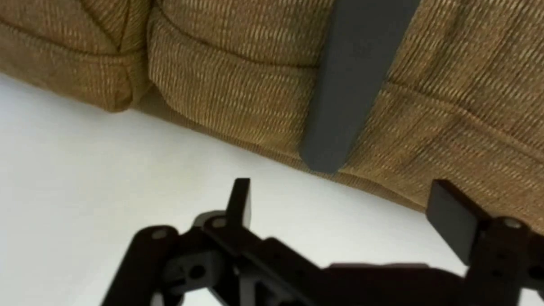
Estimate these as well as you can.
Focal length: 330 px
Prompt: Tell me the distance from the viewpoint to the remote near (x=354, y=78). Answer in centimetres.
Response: About 22.8 cm

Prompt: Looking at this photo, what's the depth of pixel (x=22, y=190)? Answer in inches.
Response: About 14.8 in

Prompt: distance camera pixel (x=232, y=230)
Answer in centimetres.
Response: About 11.0 cm

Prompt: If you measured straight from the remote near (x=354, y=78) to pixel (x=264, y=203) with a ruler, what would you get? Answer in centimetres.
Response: About 21.6 cm

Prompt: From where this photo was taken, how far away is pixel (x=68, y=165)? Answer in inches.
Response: About 15.2 in

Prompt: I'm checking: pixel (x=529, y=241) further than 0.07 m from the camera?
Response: Yep

